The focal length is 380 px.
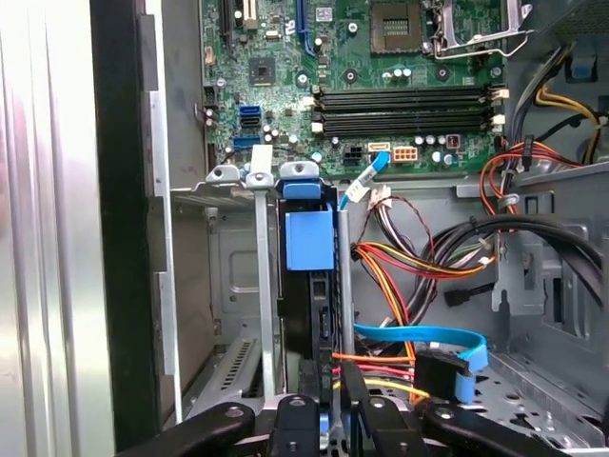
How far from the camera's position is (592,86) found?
31.3 cm

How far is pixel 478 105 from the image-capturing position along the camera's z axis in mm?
300

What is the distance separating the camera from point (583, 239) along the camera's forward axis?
0.213 meters

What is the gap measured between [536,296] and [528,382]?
6.5 centimetres

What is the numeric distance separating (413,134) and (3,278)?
0.375 meters

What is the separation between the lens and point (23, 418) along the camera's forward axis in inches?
13.09

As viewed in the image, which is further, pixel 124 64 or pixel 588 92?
pixel 588 92

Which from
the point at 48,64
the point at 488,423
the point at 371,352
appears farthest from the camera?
the point at 48,64

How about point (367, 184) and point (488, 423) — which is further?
point (367, 184)

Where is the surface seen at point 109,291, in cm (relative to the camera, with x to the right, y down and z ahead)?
(-8.0, 2.4, 15.3)

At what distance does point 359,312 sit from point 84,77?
1.020 feet

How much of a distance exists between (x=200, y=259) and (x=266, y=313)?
13.7cm

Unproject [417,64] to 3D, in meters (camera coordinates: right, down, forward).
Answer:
(0.092, -0.138, 0.305)

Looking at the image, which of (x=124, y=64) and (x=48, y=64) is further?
(x=48, y=64)

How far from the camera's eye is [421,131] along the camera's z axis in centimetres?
30.1

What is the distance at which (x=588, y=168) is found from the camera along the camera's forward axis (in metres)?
0.211

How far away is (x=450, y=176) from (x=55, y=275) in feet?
1.160

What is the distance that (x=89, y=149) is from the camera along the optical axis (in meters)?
0.326

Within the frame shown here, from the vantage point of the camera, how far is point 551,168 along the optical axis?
0.265m

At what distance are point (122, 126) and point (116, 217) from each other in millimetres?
37

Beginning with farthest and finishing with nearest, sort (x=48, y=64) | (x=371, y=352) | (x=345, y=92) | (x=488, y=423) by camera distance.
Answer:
1. (x=48, y=64)
2. (x=345, y=92)
3. (x=371, y=352)
4. (x=488, y=423)

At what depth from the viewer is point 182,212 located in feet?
0.810

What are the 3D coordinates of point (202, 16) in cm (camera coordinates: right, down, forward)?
(-8.4, -17.7, 30.4)
